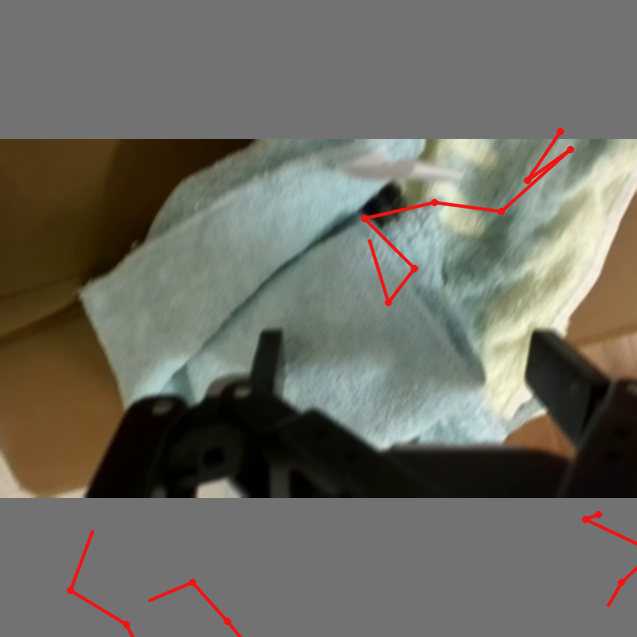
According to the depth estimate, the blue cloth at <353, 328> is 16.0cm from the camera.
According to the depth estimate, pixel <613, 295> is 19.3cm from the camera.
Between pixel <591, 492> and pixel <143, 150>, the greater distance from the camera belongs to pixel <143, 150>.
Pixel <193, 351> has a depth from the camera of 17.2cm.
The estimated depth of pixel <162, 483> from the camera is 8.7cm.
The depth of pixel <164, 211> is 19.2cm.
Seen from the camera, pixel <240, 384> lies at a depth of 11.9cm.
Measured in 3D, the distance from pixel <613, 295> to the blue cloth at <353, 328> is 12.0cm.
